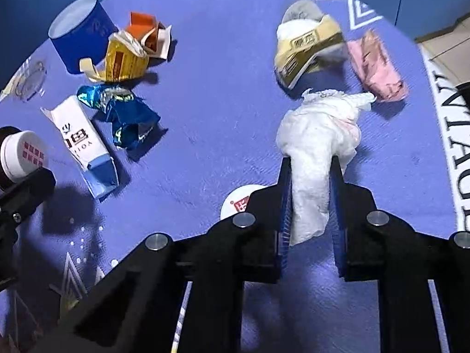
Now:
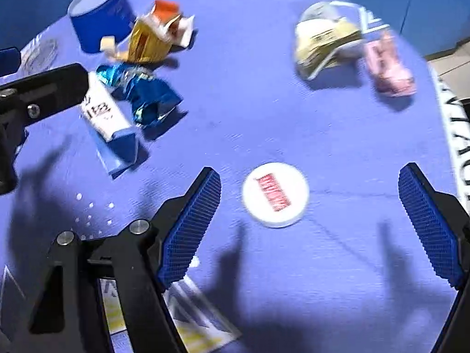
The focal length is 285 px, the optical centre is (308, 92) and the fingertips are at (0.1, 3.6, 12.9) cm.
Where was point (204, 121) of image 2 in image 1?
[184, 138]
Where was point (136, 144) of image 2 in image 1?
[116, 169]
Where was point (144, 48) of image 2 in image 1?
[121, 66]
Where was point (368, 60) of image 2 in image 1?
[354, 63]
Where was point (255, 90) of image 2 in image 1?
[234, 102]
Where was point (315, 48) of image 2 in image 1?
[292, 55]
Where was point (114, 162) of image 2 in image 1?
[99, 187]
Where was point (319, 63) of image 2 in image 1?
[297, 71]
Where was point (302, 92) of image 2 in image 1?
[283, 102]
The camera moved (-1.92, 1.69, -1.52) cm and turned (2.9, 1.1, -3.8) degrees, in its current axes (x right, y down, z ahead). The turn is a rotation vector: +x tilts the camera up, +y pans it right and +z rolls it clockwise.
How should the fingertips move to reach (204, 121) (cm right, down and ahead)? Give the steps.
In image 1: (184, 138)
Lens distortion: too large to triangulate
Estimated depth ≈ 20.7 cm
Right of the camera ≈ -7.9 cm
Down from the camera ≈ 2.2 cm
From the fingertips = (right, down, depth) - fingertips = (-7.9, 2.2, 20.7) - (0.1, 3.6, 12.9) = (-8.0, -1.4, 7.8) cm
Is that point where the fingertips would close? no
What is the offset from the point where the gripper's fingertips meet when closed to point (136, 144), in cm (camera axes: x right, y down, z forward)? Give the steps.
In image 1: (116, 169)
Lens distortion: too large to triangulate
Estimated depth ≈ 17.4 cm
Right of the camera ≈ -12.3 cm
Down from the camera ≈ 3.7 cm
From the fingertips = (right, down, depth) - fingertips = (-12.3, 3.7, 17.4) - (0.1, 3.6, 12.9) = (-12.4, 0.1, 4.5) cm
Is that point where the fingertips would close? no
